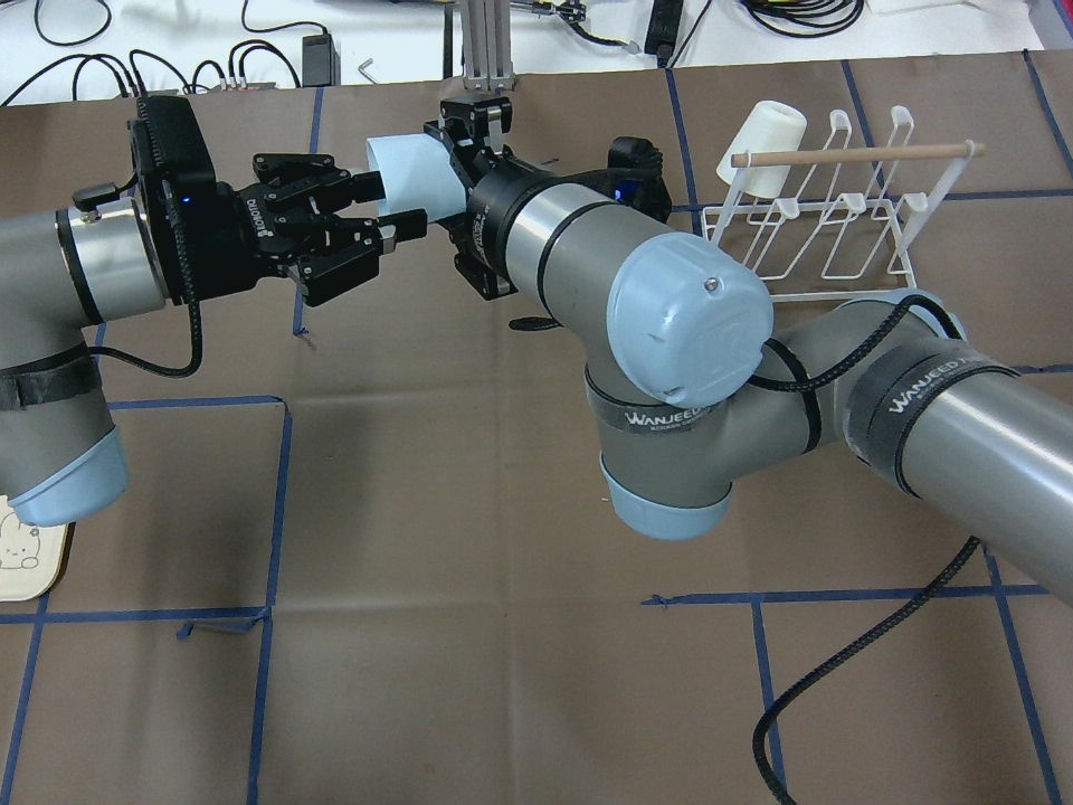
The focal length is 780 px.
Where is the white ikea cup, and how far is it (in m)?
(771, 126), 0.819 m
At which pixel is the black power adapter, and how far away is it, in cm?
(320, 59), 120.9 cm
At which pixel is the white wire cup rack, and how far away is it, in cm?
(848, 224), 94.9 cm
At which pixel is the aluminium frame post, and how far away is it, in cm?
(487, 65), 103.4 cm
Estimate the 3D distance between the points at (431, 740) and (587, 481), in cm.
30.1
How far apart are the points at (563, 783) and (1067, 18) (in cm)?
128.0
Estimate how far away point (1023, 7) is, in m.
1.178
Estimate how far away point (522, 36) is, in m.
1.218
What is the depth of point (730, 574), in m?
0.788
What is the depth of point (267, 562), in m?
0.821
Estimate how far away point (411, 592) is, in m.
0.796
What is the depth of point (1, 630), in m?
0.801
